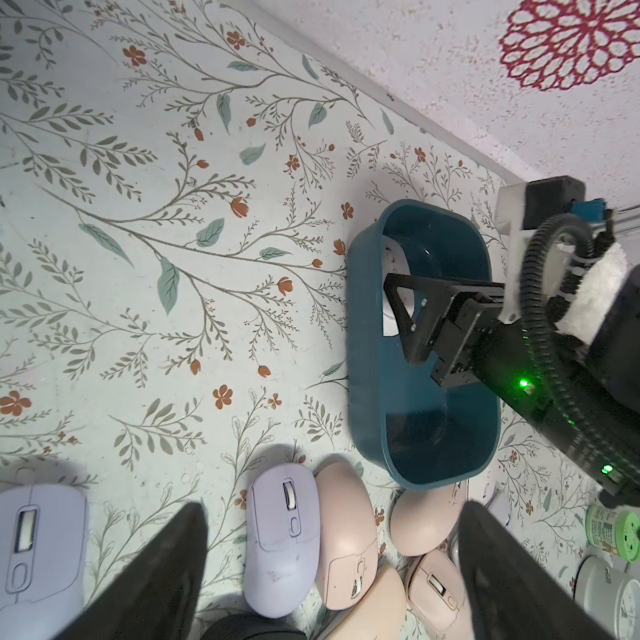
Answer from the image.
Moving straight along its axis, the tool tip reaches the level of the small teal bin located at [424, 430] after 233 millimetres.
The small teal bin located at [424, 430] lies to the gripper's right.
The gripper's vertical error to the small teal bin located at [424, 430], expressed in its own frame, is 191 millimetres down.
